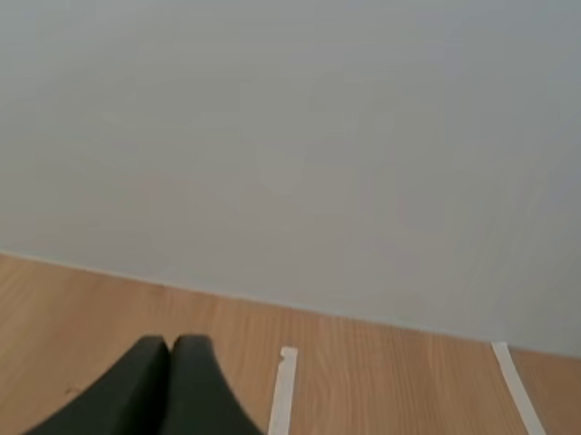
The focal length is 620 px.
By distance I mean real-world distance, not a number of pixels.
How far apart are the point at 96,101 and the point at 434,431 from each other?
32.6 cm

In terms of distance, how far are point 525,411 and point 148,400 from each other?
401mm

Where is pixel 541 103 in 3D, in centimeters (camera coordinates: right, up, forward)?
(16.9, 7.8, 42.8)

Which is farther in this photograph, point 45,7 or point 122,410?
point 45,7

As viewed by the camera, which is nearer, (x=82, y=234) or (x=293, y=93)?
(x=293, y=93)

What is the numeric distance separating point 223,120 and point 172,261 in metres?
0.13

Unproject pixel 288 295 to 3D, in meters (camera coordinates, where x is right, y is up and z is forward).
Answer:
(-0.002, -0.062, 0.504)

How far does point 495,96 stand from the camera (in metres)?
0.43

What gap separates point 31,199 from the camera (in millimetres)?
489

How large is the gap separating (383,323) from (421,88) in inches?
7.50

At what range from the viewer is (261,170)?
0.46 m

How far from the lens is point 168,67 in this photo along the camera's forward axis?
17.22 inches

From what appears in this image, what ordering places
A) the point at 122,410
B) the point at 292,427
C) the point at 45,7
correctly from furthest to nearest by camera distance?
the point at 45,7, the point at 292,427, the point at 122,410

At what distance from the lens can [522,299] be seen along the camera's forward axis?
489 millimetres

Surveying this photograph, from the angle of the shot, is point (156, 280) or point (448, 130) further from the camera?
point (156, 280)

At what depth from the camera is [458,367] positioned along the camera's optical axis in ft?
1.54

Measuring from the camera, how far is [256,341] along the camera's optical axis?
45.4 cm

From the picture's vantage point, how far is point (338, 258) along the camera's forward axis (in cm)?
48.8

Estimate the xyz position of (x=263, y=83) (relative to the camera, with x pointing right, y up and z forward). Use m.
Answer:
(-0.020, 0.095, 0.437)

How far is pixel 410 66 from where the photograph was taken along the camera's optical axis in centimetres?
42.5

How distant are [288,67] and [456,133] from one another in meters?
0.13

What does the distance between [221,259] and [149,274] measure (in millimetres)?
63

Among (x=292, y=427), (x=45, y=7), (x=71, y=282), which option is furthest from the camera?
(x=71, y=282)
